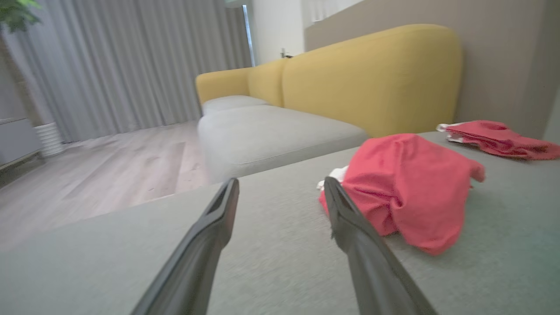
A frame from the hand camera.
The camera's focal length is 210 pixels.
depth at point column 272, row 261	23 cm.
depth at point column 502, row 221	24 cm.
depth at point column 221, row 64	342 cm.
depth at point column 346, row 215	8 cm.
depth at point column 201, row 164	163 cm.
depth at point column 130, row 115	321 cm.
